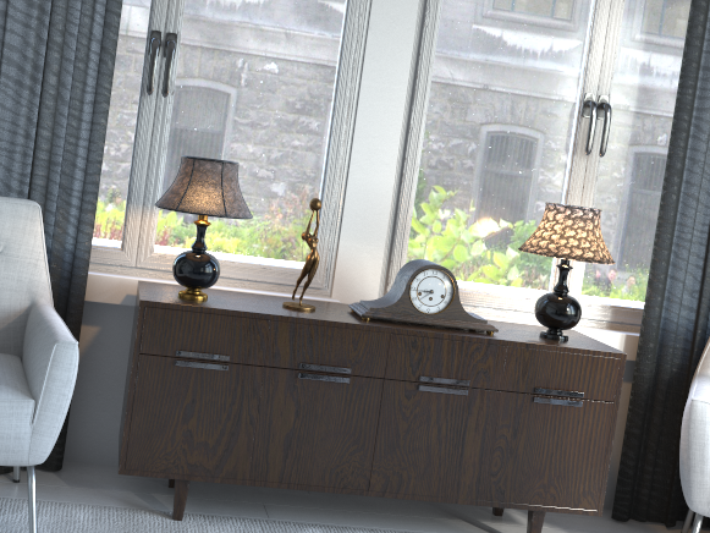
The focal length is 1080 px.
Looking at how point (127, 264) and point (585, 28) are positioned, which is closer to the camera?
point (127, 264)

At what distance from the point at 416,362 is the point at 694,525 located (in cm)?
90

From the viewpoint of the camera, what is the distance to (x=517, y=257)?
3635mm

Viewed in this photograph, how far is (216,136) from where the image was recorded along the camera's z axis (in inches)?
133

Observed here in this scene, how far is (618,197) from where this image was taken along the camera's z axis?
3.68 metres

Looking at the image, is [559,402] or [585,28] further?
[585,28]

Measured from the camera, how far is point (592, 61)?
3.57 meters

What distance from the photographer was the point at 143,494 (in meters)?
3.19

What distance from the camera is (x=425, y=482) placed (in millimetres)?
3111

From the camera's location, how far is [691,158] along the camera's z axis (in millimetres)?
3563

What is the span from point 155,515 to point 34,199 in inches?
38.0

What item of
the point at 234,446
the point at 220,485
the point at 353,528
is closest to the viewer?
the point at 234,446

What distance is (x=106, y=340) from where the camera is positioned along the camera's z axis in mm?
3362

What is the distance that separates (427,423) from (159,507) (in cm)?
80

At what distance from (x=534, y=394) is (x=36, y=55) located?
68.3 inches

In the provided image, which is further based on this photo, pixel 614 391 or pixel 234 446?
pixel 614 391

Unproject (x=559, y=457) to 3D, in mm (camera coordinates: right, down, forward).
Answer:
(581, 546, 3189)

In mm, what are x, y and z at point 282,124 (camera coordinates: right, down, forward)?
(-229, -452, 3416)

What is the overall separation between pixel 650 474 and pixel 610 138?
3.63ft

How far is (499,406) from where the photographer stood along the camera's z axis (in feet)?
10.3

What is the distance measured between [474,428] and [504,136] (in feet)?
3.29

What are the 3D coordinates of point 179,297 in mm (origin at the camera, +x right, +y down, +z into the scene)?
(-494, 88, 3020)

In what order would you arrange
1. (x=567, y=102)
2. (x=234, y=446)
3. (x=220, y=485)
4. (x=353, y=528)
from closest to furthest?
1. (x=234, y=446)
2. (x=353, y=528)
3. (x=220, y=485)
4. (x=567, y=102)
